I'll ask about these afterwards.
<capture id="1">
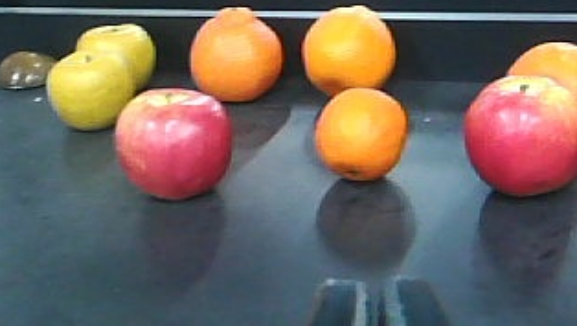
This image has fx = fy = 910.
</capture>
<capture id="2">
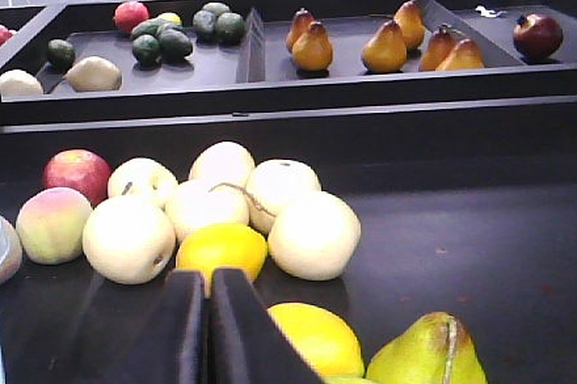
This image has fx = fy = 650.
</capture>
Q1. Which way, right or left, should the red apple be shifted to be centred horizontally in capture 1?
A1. right

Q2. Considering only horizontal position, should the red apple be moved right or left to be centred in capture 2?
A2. left

